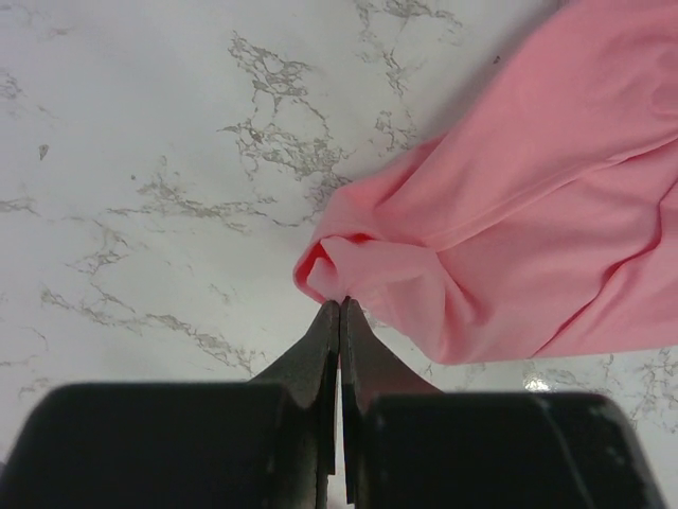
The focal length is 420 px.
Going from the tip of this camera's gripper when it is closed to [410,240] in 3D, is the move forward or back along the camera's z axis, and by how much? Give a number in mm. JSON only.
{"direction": "forward", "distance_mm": 86}

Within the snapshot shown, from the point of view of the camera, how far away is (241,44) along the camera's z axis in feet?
0.78

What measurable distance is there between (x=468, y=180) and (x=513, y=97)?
0.05m

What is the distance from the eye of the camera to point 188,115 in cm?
25.5

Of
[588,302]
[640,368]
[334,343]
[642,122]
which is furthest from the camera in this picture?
[640,368]

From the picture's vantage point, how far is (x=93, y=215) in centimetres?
28.7

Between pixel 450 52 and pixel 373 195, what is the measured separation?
0.294 ft

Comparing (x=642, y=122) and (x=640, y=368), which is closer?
(x=642, y=122)

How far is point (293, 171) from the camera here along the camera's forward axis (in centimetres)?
26.2

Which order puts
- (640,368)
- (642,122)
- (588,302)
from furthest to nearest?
(640,368), (588,302), (642,122)

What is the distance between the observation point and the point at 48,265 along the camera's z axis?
305 mm

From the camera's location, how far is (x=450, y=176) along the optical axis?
0.750ft

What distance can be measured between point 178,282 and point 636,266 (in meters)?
0.30

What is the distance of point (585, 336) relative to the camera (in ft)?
0.84

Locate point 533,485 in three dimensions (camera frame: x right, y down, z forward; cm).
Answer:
(1.3, 1.6, 2.9)

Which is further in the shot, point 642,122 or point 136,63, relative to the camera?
point 136,63

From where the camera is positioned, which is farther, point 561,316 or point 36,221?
point 36,221

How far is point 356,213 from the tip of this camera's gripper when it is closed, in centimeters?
8.4

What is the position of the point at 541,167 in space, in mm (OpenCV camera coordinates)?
(111, -50, 233)

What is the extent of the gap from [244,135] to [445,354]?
0.594 feet

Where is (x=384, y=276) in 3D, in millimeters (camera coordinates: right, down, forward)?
(18, 10, 197)

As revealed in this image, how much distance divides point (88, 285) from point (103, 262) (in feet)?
0.08

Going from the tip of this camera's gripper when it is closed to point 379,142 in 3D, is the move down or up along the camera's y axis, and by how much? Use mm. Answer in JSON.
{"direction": "up", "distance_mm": 87}

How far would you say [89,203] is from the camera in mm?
284

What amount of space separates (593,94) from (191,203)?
249mm

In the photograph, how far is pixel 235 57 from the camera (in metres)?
0.24

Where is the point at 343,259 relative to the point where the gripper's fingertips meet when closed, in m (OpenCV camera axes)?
(0.001, -0.017, 0.034)
